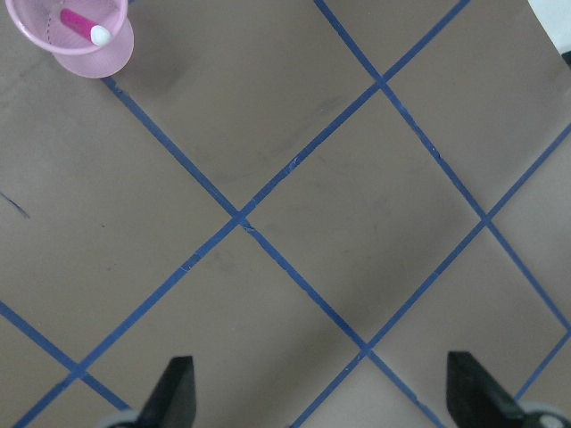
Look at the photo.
[request] Figure out whether the spot at pixel column 111, row 218 or the spot at pixel column 542, row 291 is nearer the camera.
Options: the spot at pixel column 111, row 218 | the spot at pixel column 542, row 291
[reply] the spot at pixel column 111, row 218
[request] Figure out whether the spot at pixel column 538, row 45 or the spot at pixel column 219, row 267 is nearer the camera.
Options: the spot at pixel column 538, row 45 | the spot at pixel column 219, row 267
[reply] the spot at pixel column 219, row 267
[request] Figure out whether the spot at pixel column 202, row 59 or the spot at pixel column 447, row 204 is nearer the camera.
Options: the spot at pixel column 447, row 204 | the spot at pixel column 202, row 59
[reply] the spot at pixel column 202, row 59
